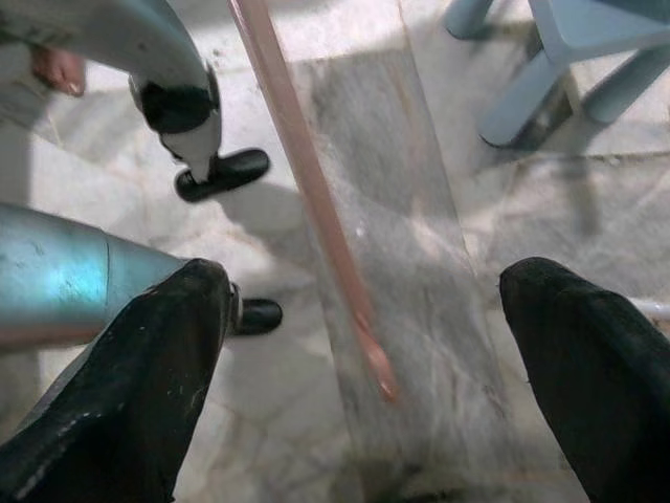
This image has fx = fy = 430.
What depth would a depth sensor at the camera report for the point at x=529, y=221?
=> About 842 millimetres.
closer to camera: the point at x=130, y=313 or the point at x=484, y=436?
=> The point at x=130, y=313.
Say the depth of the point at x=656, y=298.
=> About 823 millimetres.
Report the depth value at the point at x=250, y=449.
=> About 769 millimetres.
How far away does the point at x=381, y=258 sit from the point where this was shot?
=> About 821 millimetres.
